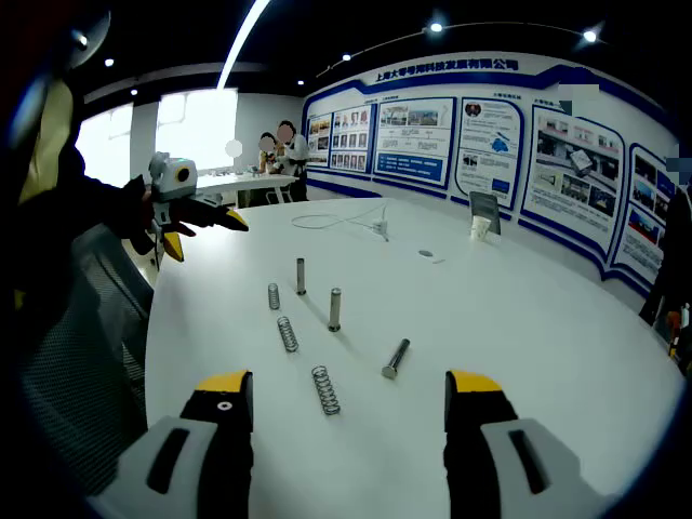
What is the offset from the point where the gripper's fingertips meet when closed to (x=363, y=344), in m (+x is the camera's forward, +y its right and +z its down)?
(0.138, 0.013, 0.031)

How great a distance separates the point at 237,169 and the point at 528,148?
177.31 inches

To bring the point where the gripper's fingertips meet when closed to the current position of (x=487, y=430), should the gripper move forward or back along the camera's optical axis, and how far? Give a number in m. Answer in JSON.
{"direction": "back", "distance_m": 0.080}

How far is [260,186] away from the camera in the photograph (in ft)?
6.800

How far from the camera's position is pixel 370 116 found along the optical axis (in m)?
2.705

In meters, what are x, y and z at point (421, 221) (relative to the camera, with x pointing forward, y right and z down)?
(0.866, 0.283, -0.183)

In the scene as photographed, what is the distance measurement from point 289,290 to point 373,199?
96.4 cm

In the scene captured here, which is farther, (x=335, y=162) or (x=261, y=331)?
(x=335, y=162)

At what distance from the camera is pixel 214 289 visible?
1.092 feet

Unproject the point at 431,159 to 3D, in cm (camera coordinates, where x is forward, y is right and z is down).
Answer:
(217.4, 89.1, -117.1)

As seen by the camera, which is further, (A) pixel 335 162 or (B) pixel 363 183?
(A) pixel 335 162

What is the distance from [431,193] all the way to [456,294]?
7.296ft

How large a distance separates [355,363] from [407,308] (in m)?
0.137

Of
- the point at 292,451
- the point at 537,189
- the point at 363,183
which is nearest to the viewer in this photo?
the point at 292,451

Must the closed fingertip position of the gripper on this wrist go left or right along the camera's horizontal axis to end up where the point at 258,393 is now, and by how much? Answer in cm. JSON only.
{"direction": "left", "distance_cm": 9.3}

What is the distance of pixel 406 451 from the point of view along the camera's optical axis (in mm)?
143

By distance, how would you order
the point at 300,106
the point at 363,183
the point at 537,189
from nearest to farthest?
the point at 537,189
the point at 363,183
the point at 300,106

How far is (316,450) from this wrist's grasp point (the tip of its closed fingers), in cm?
9.6

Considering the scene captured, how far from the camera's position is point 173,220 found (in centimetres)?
25.3

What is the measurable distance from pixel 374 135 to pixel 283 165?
1.299 meters

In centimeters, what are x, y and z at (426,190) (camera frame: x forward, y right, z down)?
(235.4, 85.6, -85.3)

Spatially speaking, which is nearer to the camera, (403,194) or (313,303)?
(313,303)

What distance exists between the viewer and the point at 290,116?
4002 mm

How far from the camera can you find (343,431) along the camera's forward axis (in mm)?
161

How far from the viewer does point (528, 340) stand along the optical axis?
267 mm

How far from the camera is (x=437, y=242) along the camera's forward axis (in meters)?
0.643

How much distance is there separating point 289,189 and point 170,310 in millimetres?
2503
